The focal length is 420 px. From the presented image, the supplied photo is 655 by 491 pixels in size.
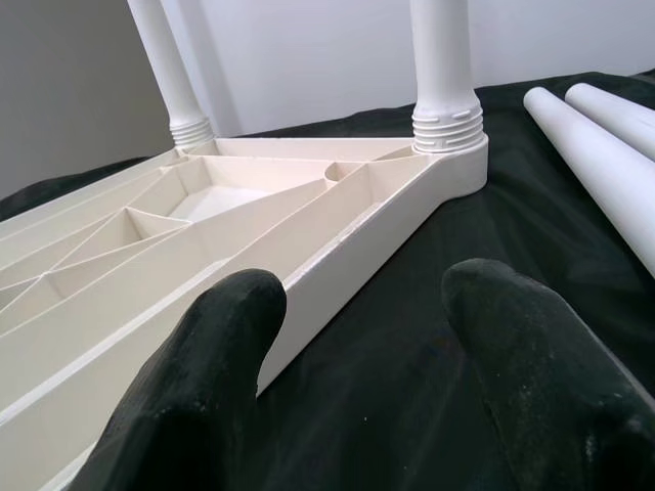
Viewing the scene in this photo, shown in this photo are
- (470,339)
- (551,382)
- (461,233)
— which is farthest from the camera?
(461,233)

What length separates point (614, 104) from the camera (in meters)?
0.319

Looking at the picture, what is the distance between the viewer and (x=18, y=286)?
0.743ft

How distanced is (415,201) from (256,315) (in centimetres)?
18.3

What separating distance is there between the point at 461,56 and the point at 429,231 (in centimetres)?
11.2

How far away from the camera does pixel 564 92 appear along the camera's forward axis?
424mm

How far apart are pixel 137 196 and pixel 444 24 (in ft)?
0.997

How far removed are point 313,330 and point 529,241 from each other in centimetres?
13.1

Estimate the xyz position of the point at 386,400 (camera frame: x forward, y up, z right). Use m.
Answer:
(0.159, -0.062, 0.023)

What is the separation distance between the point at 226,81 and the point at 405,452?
1.682ft

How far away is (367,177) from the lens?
0.299 meters

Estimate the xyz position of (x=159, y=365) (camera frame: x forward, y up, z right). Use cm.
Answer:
(6.4, -2.0, -2.6)

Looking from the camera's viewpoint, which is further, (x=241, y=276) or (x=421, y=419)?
(x=421, y=419)

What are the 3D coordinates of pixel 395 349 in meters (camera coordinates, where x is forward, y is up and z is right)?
(0.182, -0.048, 0.030)

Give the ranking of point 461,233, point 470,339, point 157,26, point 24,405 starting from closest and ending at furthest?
1. point 470,339
2. point 24,405
3. point 461,233
4. point 157,26

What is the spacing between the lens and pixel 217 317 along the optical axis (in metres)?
0.074

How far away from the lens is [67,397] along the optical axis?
143 mm

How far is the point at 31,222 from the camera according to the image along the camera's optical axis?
0.348 meters

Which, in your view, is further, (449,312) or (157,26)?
(157,26)

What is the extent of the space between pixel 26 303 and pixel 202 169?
0.956ft

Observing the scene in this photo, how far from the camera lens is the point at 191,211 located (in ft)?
1.313

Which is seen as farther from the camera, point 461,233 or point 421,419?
point 461,233

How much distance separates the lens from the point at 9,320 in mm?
203
